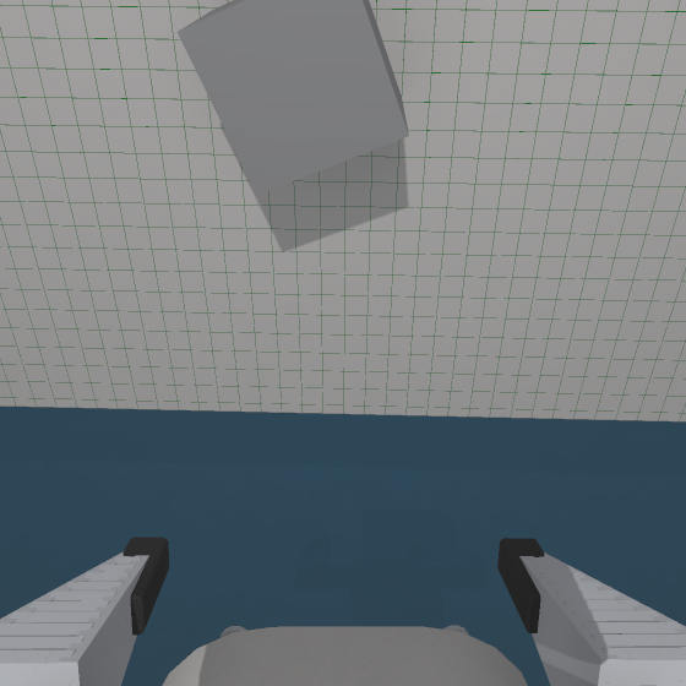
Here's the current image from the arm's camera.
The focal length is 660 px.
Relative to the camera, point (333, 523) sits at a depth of 150.2 cm.
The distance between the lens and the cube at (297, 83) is 19.0 cm.
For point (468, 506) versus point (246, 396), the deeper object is point (468, 506).
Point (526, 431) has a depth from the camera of 133.6 cm.
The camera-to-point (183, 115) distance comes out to 24.7 cm.
